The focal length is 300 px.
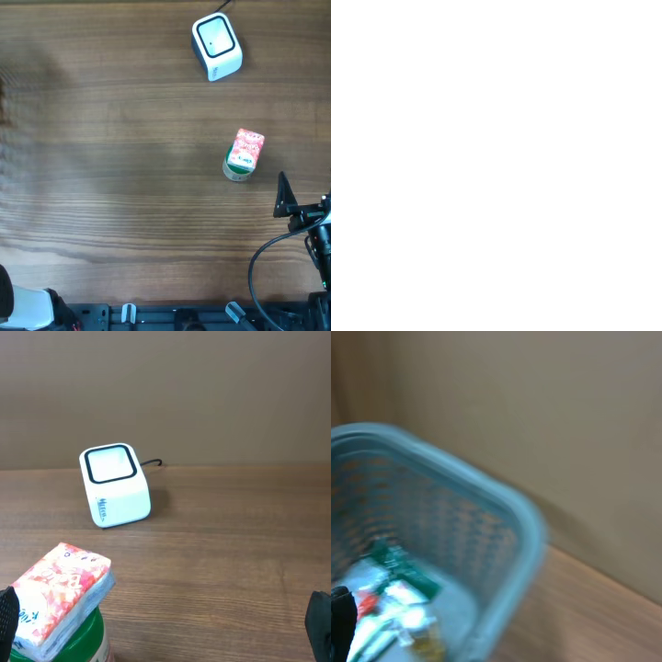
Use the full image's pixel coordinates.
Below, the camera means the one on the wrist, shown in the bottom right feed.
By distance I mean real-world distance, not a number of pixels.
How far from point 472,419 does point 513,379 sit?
123 mm

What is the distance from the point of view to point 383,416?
57.2cm

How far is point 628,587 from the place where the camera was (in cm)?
59.9

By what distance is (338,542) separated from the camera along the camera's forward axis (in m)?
0.451

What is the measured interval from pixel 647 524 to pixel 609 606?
0.658 ft

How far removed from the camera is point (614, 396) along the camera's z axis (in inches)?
14.31

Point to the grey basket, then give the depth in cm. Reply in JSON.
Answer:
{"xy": [447, 469], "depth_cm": 36.1}

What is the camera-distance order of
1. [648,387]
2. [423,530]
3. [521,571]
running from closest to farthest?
1. [521,571]
2. [648,387]
3. [423,530]

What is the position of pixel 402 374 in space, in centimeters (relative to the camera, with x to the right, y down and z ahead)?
(-16.8, -21.9, 54.3)

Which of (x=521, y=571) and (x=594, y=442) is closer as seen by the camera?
(x=521, y=571)

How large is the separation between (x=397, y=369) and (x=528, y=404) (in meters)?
0.259

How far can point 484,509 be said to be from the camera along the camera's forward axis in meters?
0.365

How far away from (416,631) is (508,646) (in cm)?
23.4

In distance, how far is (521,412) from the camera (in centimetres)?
45.7

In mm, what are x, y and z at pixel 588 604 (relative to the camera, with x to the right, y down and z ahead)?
(178, 210, 568)

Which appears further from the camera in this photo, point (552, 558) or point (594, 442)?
point (552, 558)

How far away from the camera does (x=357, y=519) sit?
0.461 metres

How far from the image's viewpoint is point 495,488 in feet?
1.138
